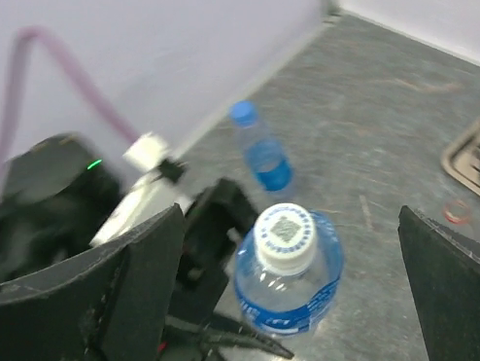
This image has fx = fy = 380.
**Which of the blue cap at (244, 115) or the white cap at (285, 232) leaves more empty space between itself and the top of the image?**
the white cap

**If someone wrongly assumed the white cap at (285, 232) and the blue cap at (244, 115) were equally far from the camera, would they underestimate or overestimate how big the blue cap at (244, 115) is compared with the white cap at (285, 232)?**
underestimate

